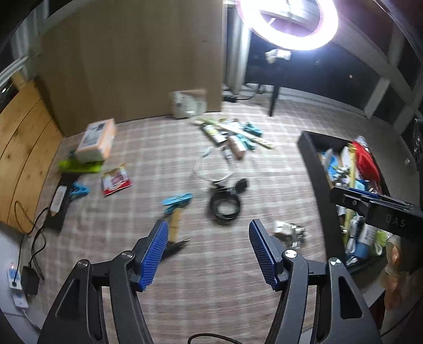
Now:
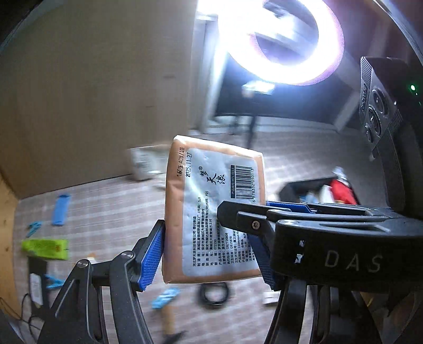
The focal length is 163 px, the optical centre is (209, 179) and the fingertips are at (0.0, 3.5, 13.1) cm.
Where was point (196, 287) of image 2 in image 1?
[209, 198]
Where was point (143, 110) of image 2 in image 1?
[186, 63]
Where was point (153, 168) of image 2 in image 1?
[190, 109]
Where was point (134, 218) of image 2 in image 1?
[168, 141]
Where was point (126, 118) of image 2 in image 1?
[172, 68]
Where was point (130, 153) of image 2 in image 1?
[172, 94]
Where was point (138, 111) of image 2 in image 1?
[181, 64]
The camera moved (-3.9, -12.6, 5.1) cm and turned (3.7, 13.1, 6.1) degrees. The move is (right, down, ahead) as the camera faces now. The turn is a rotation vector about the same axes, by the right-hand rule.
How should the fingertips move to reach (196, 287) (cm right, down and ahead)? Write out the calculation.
Match in image 1: (209, 198)
Lens distortion: too large to triangulate
Estimated depth ≈ 23.4 cm
Right of the camera ≈ -2.1 cm
Down from the camera ≈ 18.4 cm
Offset = (right, down, depth) − fingertips = (-2.1, 18.4, 23.4) − (0.0, 3.5, 13.1) = (-2.1, 14.9, 10.3) cm
Between the fingers? no
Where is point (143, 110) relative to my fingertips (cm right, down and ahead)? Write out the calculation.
Match in image 1: (186, 63)
Lens distortion: too large to triangulate
Estimated depth ≈ 27.0 cm
Right of the camera ≈ -12.3 cm
Down from the camera ≈ -13.0 cm
Offset = (right, down, depth) − fingertips = (-12.3, -13.0, 27.0) − (0.0, 3.5, 13.1) = (-12.3, -16.5, 13.9) cm
Between the fingers? no
